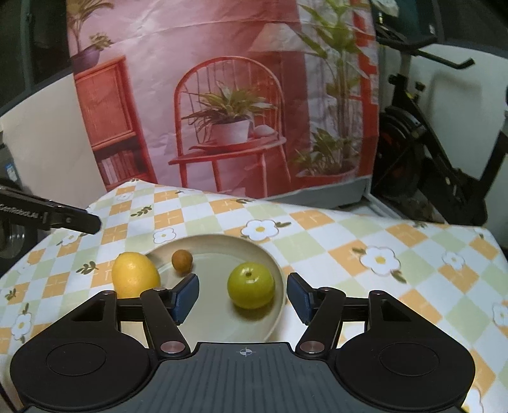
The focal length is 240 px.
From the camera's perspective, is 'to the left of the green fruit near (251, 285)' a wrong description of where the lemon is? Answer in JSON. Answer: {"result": "no"}
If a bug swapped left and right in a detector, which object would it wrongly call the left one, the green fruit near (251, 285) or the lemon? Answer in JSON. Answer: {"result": "the green fruit"}
